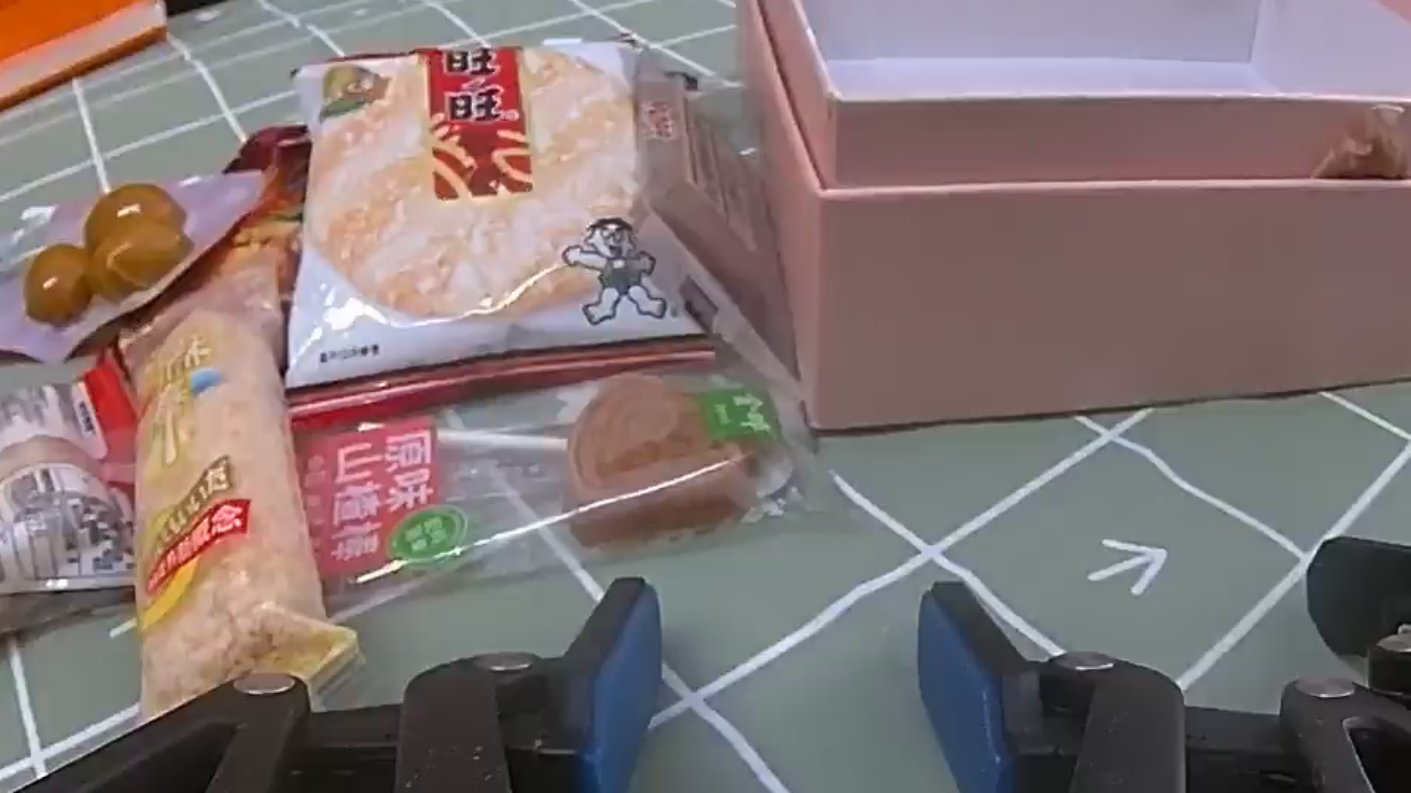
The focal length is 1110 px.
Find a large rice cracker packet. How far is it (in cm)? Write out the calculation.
Location: (481, 186)
Edge pixels: (305, 225), (646, 179)
Size in the image = sqrt((646 - 305)^2 + (225 - 179)^2) = 344 px
Real size ≈ 7.5 cm
Distance from the camera = focal length * real size / size in the image = 1110 * 7.5 / 344 = 24.2 cm
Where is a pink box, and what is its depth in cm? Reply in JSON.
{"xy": [1054, 120], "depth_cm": 18.2}
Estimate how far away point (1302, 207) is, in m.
0.19
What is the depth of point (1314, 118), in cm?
18.7
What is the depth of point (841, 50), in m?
0.36
